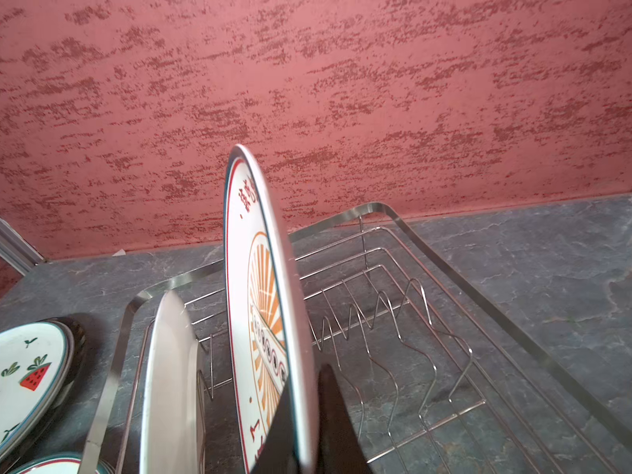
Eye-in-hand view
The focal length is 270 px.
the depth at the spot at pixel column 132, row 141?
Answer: Measured from the camera, the spot at pixel column 132, row 141 is 16.2 in away.
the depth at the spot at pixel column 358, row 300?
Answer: Measured from the camera, the spot at pixel column 358, row 300 is 14.4 in away.
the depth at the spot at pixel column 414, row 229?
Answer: Measured from the camera, the spot at pixel column 414, row 229 is 17.4 in away.
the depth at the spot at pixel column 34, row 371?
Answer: Measured from the camera, the spot at pixel column 34, row 371 is 13.2 in away.
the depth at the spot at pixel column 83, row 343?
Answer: Measured from the camera, the spot at pixel column 83, row 343 is 14.0 in away.
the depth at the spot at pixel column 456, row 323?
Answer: Measured from the camera, the spot at pixel column 456, row 323 is 12.6 in away.
